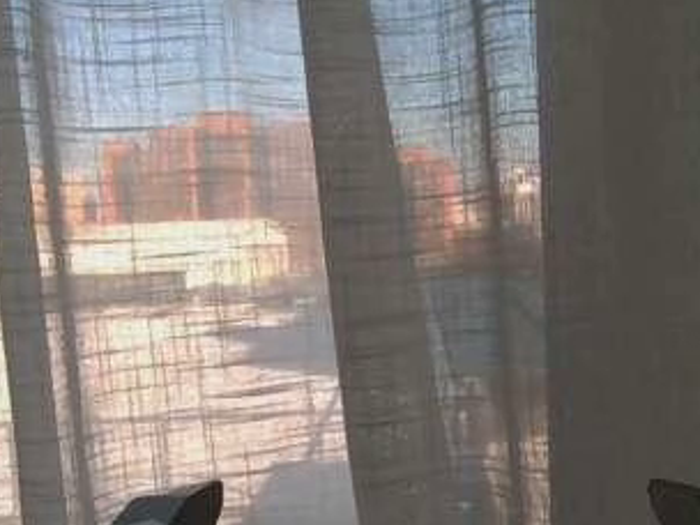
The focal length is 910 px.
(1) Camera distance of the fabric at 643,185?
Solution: 1423 millimeters
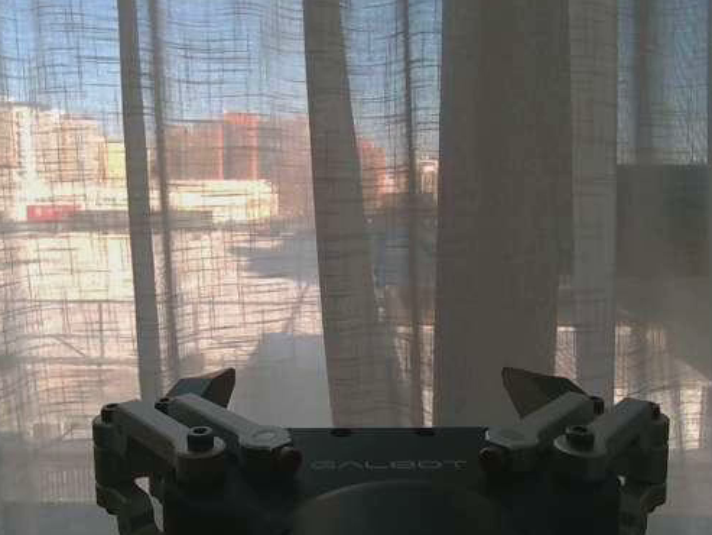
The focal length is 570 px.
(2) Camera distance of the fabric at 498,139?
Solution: 1573 millimeters
